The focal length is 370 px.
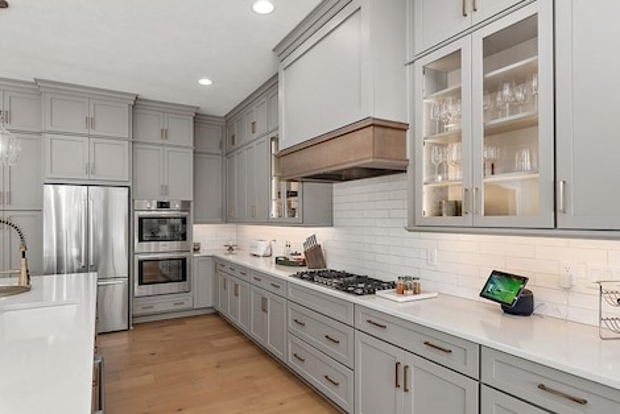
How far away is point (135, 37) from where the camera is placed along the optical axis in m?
3.10

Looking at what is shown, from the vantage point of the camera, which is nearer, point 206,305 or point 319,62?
point 319,62

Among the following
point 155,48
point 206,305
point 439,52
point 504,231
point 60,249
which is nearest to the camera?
point 504,231

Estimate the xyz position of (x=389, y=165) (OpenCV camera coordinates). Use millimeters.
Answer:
(486, -255, 2412)

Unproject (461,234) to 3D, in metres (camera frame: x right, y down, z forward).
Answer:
(0.88, 0.17, 2.30)

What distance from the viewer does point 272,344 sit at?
3507 mm

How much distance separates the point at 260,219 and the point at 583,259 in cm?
318

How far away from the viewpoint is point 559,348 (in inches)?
61.3

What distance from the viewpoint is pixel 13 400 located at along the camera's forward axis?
94 centimetres

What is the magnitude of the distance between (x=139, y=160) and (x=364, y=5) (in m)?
3.49

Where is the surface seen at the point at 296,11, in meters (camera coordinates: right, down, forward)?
(-0.12, -1.45, 2.84)

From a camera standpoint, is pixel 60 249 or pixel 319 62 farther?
pixel 60 249

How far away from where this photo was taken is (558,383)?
144 cm

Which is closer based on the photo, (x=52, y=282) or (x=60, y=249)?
(x=52, y=282)

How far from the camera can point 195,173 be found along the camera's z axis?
5.33 metres

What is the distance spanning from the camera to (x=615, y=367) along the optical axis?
1.38m

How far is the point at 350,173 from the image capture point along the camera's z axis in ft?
9.63

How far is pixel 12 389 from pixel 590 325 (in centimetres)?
239

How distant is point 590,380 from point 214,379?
2.70 meters

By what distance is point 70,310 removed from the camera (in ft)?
6.67

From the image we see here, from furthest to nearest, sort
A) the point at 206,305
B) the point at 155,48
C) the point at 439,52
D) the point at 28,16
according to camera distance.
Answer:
the point at 206,305
the point at 155,48
the point at 28,16
the point at 439,52

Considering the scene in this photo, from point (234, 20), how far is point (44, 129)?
269 cm

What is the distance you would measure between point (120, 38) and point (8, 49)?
1111 mm
